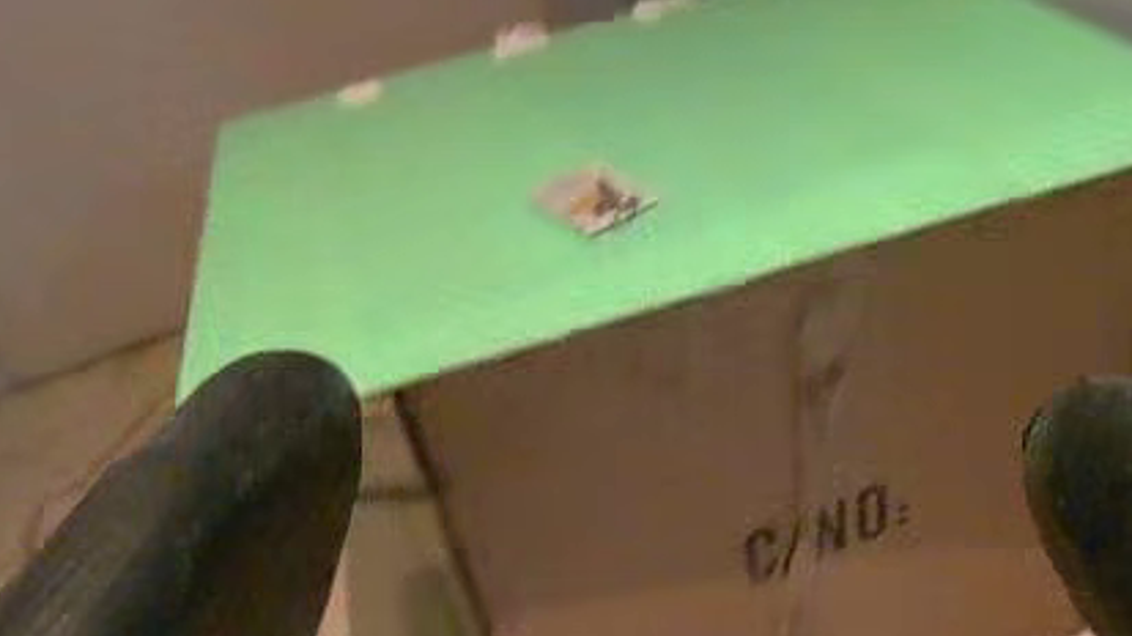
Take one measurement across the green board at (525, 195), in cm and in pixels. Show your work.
Physical size ≈ 61.4 cm
Endpoints: (193, 288), (1112, 33)
Size in pixels = √((1112 - 193)² + (288 - 33)²) = 954 px
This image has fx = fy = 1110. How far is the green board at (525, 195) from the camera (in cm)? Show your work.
Depth = focal length · physical size / size in pixels = 1110 · 61.4 / 954 = 71.4 cm
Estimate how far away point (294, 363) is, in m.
0.10
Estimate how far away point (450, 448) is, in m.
0.61
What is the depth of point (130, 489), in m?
0.07
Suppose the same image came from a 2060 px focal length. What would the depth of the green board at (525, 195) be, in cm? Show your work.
Depth = focal length · physical size / size in pixels = 2060 · 61.4 / 954 = 132.6 cm
